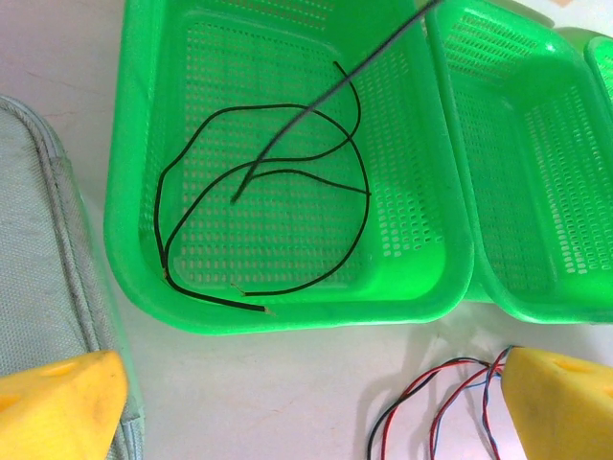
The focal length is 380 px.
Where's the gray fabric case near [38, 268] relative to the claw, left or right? left
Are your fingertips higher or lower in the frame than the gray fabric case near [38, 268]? lower
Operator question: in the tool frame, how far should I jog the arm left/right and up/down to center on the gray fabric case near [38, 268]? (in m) 0.143 meters left, then 0.031 meters down
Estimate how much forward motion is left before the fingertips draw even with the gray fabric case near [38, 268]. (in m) roughly 0.097 meters
